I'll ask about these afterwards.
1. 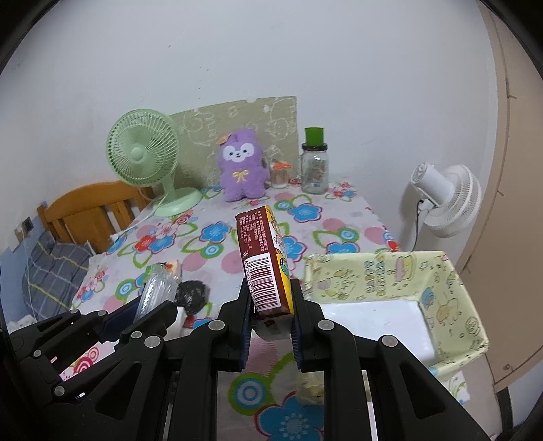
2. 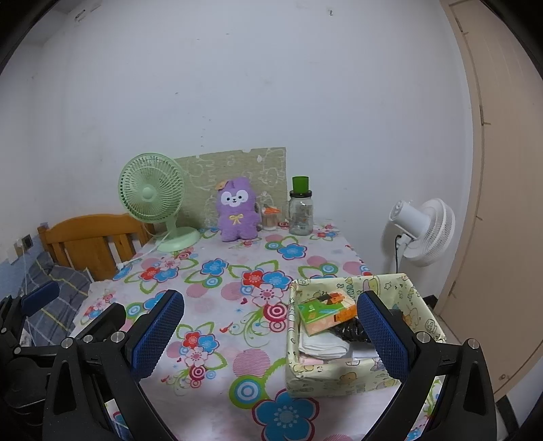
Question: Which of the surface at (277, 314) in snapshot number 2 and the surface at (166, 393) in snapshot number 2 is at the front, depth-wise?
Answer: The surface at (166, 393) in snapshot number 2.

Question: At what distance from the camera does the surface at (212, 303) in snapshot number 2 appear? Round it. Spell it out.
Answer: Forty-one centimetres.

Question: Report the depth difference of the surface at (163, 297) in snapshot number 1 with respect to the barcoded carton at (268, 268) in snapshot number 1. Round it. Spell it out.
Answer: Three centimetres.

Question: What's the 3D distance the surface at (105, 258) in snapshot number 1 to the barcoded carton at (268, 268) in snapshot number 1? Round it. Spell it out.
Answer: Fifty-four centimetres.

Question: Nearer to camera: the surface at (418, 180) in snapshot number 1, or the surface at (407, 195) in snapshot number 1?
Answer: The surface at (418, 180) in snapshot number 1.

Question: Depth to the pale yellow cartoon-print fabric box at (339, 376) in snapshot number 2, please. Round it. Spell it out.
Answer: Seventeen centimetres.

